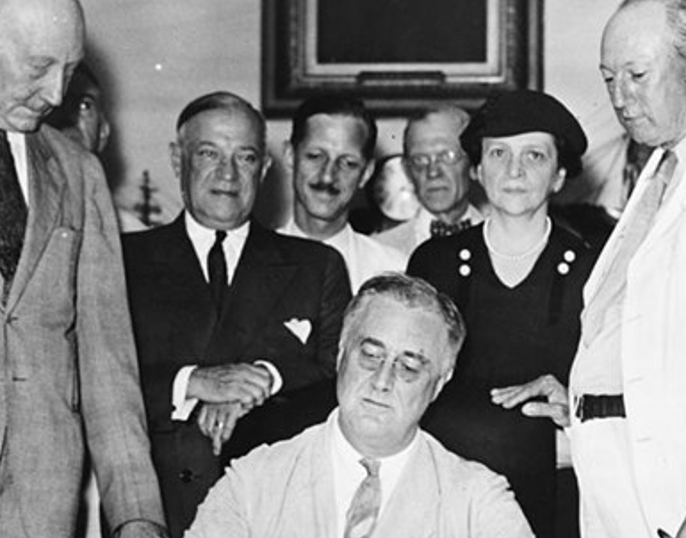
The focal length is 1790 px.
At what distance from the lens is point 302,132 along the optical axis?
514 centimetres

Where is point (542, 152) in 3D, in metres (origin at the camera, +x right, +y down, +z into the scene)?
(0.49, -0.28, 4.36)

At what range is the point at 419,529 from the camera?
3351 mm

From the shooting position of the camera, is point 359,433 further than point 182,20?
No

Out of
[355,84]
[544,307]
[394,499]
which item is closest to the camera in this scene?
[394,499]

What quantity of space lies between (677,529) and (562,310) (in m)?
0.84

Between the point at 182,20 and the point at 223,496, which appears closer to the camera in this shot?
the point at 223,496

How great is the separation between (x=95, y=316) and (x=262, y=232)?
33.7 inches

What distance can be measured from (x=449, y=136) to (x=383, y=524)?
80.9 inches

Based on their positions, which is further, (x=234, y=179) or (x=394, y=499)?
(x=234, y=179)

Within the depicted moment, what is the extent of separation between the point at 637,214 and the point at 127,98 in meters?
3.51

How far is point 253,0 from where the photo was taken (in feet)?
23.0

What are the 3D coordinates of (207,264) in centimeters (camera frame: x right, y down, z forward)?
(-35, -1, 466)

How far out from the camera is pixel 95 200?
4.05 m

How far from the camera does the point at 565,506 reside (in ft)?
14.2

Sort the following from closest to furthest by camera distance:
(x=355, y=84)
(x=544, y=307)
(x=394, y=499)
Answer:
(x=394, y=499) → (x=544, y=307) → (x=355, y=84)

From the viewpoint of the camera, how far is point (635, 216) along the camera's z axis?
390 centimetres

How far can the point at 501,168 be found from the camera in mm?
4344

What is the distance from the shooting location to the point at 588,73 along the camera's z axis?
693 cm

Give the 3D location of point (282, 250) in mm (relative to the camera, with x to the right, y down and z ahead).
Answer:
(-157, -49, 4666)

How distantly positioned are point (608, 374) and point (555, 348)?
0.41 metres

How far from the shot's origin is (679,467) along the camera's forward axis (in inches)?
140

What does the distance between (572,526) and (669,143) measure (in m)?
1.06
